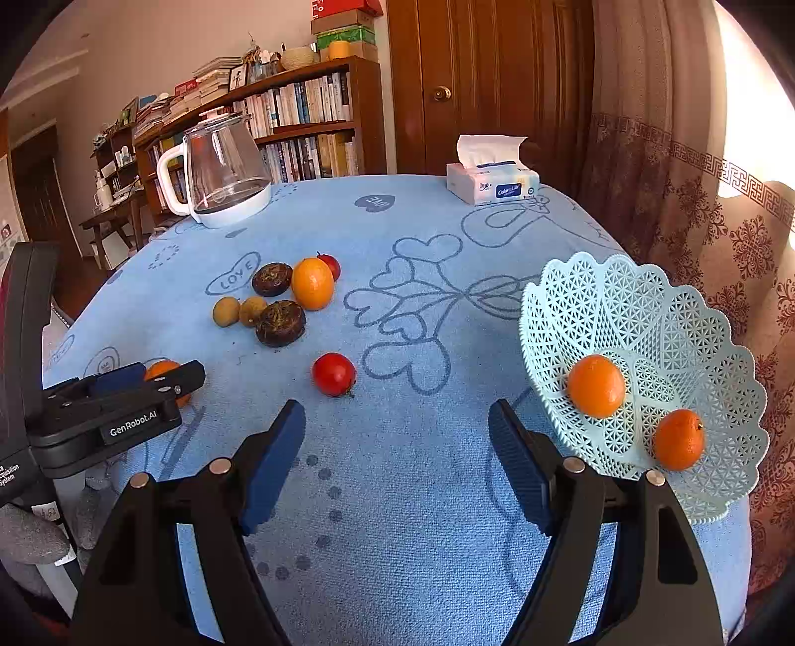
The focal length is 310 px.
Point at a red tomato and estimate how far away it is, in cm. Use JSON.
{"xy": [333, 373], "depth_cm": 18.4}
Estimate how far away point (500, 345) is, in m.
0.217
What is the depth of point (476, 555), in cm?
11.3
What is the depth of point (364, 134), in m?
0.982
